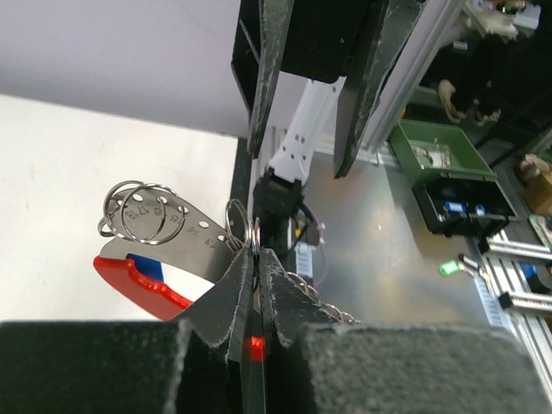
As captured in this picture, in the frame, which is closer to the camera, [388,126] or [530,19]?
[388,126]

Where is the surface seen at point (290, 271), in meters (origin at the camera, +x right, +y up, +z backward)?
(0.024, -0.113, -0.660)

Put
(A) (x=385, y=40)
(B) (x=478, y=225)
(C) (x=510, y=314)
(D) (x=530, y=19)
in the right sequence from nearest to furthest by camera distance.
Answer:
(A) (x=385, y=40) < (C) (x=510, y=314) < (B) (x=478, y=225) < (D) (x=530, y=19)

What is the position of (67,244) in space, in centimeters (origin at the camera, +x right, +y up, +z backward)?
(-34.1, -6.1, -59.7)

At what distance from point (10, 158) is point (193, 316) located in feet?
2.54

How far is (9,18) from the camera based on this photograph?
71.3 cm

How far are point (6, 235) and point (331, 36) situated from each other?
616mm

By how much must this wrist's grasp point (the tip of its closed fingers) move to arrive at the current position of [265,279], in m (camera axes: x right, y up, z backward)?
(0.004, -0.001, 0.041)

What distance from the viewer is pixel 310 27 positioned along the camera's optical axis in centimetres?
19.4

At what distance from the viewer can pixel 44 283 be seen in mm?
549

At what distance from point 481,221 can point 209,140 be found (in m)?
0.60

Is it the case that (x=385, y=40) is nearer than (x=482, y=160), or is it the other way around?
(x=385, y=40)

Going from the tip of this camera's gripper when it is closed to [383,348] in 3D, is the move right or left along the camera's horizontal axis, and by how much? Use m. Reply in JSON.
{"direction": "right", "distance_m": 0.016}

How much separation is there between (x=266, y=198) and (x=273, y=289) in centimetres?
52.3

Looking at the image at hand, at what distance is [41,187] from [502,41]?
6.870ft

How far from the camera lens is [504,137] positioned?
6.094 ft

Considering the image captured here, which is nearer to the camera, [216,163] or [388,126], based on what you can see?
[216,163]

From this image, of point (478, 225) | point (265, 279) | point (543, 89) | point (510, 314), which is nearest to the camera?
point (265, 279)

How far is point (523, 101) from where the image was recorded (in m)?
1.68

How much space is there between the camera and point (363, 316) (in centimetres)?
63.8

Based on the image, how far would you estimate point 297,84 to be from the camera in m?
0.82

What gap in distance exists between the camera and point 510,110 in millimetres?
1758

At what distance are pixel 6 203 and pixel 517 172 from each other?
296.2 cm

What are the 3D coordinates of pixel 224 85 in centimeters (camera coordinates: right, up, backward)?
(-11.2, 26.3, -81.1)

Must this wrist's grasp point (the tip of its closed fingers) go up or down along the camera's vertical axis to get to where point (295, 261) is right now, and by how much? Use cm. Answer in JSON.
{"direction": "down", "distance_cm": 7.9}

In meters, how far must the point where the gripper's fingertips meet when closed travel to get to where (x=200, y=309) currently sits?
0.07

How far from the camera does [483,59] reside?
2128 millimetres
